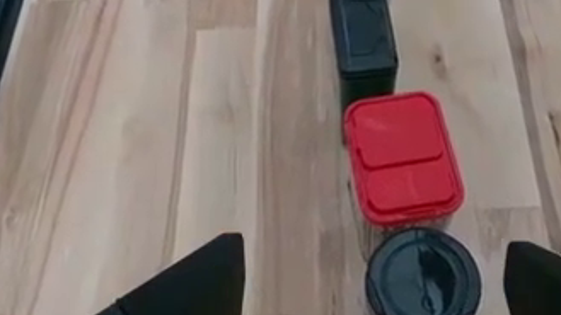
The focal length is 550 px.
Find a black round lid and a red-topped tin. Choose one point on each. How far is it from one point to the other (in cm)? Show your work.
Black round lid: at (423, 288), depth ≈ 21.0 cm
Red-topped tin: at (404, 172), depth ≈ 25.7 cm
Gap across the image ≈ 4.4 cm
Depth gap = 25.7 − 21.0 = 4.7 cm
Distance = √(gap across the image² + depth gap²) = √(4.4² + 4.7²) = 6.4 cm
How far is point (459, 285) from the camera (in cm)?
21.0
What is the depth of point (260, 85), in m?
0.382
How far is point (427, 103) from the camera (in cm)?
27.3
